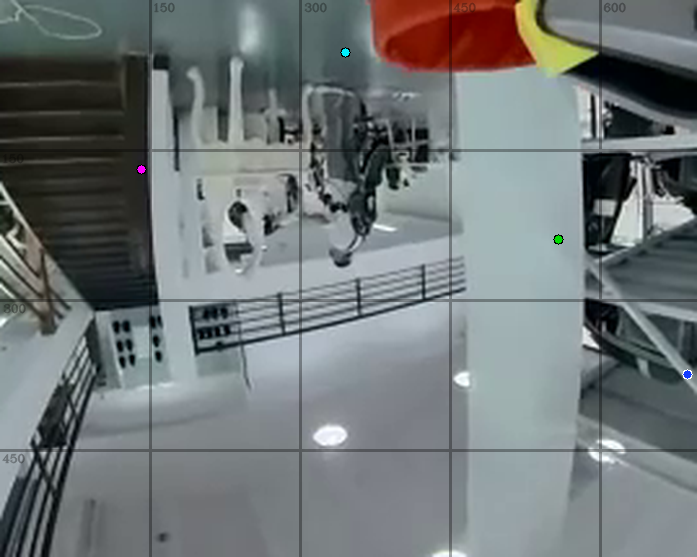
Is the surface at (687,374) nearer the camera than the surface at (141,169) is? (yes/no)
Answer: Yes
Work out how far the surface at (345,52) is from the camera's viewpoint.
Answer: 2.32 meters
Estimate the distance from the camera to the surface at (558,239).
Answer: 0.88 meters
